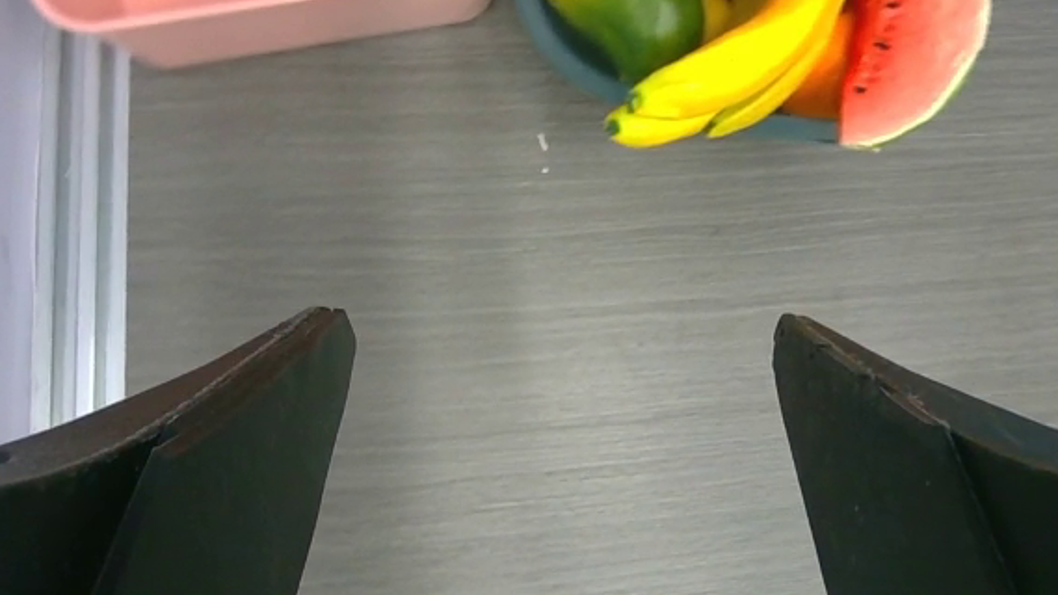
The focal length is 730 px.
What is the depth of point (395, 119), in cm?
44.1
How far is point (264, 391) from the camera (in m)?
0.106
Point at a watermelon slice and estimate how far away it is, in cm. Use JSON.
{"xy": [923, 0], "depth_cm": 36.7}
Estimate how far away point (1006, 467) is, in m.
0.071
